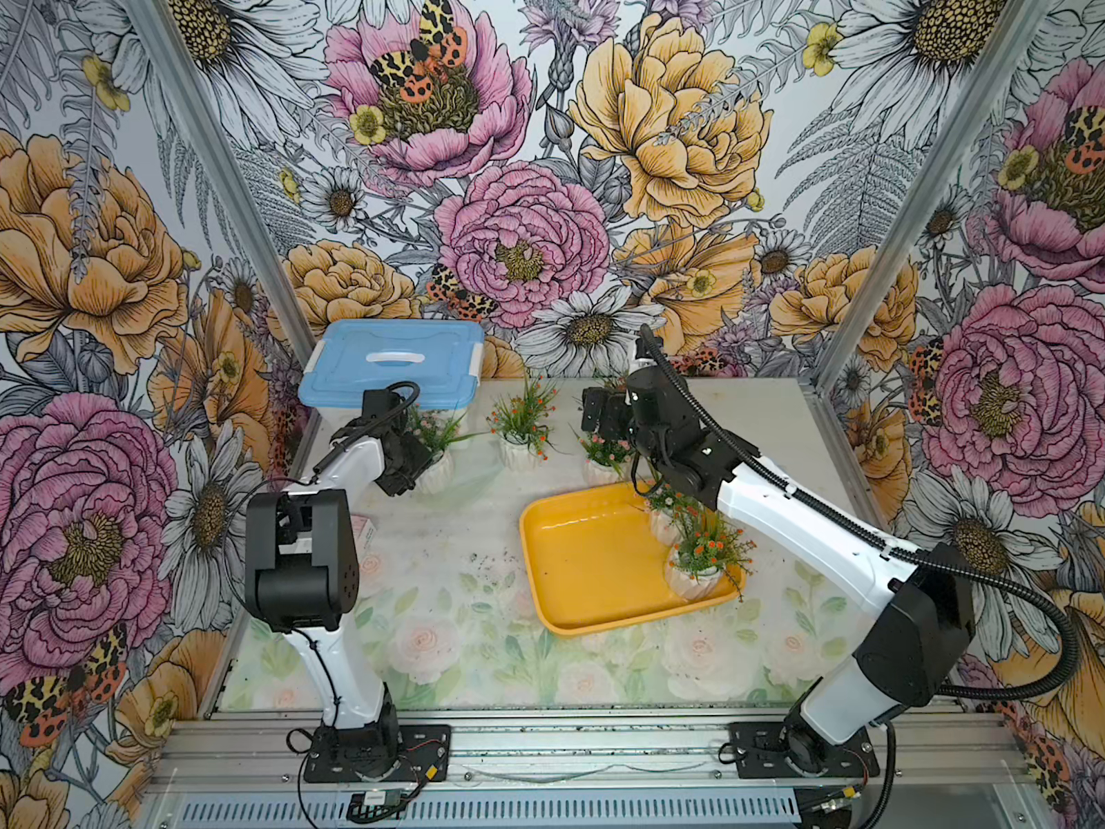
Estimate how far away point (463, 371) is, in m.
1.01
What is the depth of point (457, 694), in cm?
81.1
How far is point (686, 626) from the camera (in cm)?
87.5
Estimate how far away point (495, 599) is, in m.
0.91
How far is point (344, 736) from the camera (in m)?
0.66
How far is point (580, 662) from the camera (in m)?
0.84
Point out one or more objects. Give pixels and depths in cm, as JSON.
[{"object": "yellow plastic tray", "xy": [594, 561], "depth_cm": 94.7}]
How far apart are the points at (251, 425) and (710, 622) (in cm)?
90.1
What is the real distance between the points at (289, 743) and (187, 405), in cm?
52.5
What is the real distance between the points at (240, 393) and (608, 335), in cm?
74.9
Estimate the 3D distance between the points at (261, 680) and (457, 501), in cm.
42.4
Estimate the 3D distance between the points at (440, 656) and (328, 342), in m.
0.65
